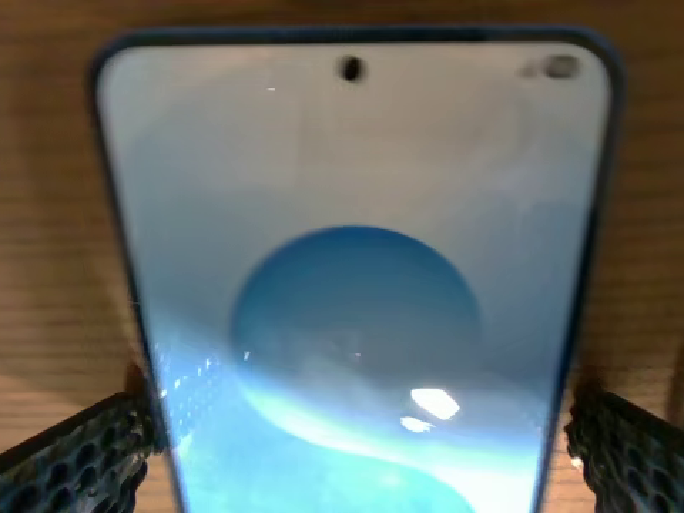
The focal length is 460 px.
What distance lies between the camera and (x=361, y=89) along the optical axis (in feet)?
0.234

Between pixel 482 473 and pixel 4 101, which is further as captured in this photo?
pixel 482 473

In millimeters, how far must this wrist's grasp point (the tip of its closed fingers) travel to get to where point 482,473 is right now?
31

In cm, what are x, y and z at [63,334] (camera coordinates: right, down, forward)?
(-5.3, 1.5, 9.0)

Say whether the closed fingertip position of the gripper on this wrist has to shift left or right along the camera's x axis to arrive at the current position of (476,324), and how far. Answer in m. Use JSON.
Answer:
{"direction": "right", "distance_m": 0.022}

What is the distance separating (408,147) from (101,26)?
0.162 ft

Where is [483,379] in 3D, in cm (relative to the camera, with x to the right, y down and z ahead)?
(2.8, 2.4, 8.9)

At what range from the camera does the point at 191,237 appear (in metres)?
0.082

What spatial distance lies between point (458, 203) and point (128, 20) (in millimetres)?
58

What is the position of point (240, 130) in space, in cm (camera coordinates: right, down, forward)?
(-1.6, -2.0, 7.5)

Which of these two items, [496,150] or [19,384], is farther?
[19,384]

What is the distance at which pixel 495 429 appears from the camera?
0.306 feet

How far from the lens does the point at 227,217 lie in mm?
80

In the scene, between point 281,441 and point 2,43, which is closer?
point 2,43

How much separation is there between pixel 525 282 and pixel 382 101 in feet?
0.134

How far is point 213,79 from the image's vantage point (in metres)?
0.072

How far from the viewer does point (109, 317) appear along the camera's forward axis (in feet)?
0.290

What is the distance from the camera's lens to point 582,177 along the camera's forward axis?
0.246ft

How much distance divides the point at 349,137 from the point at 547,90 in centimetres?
3.2

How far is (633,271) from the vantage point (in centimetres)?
8.1

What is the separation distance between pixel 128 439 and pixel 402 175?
74 millimetres

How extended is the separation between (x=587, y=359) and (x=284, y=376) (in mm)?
59

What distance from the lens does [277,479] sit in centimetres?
9.7

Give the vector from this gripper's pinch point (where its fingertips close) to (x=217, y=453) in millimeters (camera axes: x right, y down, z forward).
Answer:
(-28, 7, 1)
